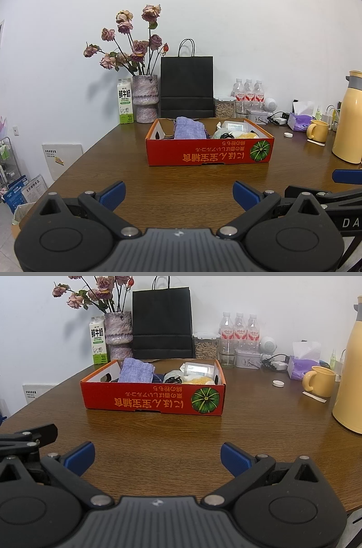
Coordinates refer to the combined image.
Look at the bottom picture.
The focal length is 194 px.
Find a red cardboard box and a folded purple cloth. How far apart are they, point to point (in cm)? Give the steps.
Red cardboard box: pixel (154, 401), depth ~ 41.4 cm
Folded purple cloth: pixel (136, 374), depth ~ 49.0 cm
Difference across the image ~ 8.2 cm
Depth difference = 49.0 - 41.4 = 7.6 cm
Distance = sqrt(difference across the image**2 + depth difference**2) = sqrt(8.2**2 + 7.6**2) = 11.2 cm
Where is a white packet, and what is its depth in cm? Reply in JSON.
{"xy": [197, 370], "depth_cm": 53.1}
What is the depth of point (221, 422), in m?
0.38
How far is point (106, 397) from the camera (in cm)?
43.5
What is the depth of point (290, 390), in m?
0.50
